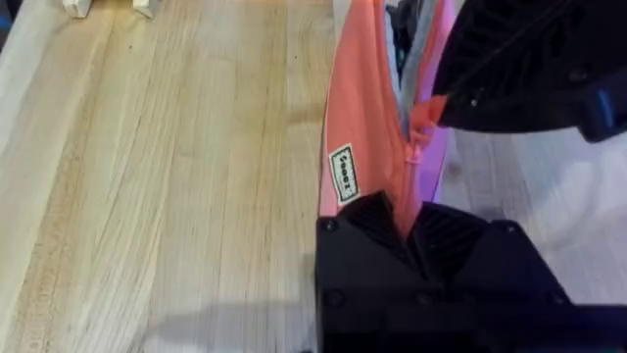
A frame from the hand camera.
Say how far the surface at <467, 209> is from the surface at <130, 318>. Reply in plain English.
The distance separating the surface at <467, 209> and the surface at <130, 318> is roughly 24.7 centimetres.

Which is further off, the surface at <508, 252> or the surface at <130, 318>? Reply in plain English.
Between the surface at <130, 318> and the surface at <508, 252>, the one that lies farther from the camera is the surface at <130, 318>.

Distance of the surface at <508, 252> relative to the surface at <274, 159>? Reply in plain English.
The estimated distance from the surface at <508, 252> to the surface at <274, 159> is 18.3 centimetres.

